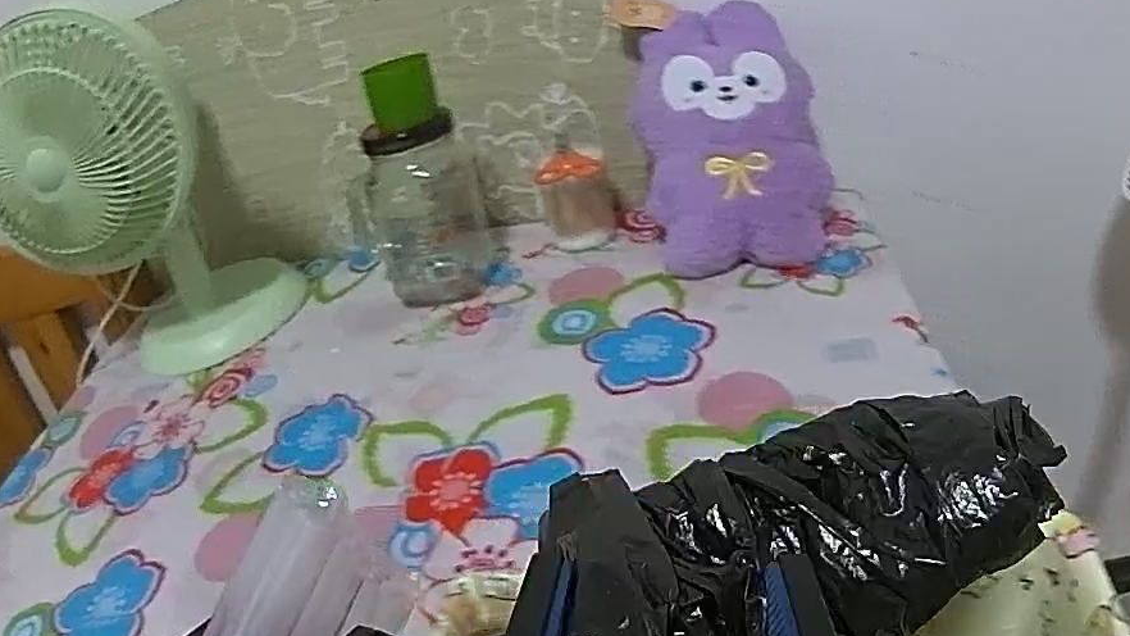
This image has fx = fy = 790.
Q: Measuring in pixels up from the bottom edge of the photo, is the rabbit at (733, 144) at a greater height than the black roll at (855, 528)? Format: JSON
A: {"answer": "yes"}
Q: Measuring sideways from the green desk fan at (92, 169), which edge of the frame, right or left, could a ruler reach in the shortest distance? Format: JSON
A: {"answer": "left"}
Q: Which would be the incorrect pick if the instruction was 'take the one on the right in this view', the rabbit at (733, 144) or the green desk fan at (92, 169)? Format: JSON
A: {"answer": "the green desk fan"}
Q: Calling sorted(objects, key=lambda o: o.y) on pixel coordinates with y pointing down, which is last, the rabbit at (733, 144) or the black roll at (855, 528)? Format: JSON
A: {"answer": "the black roll"}
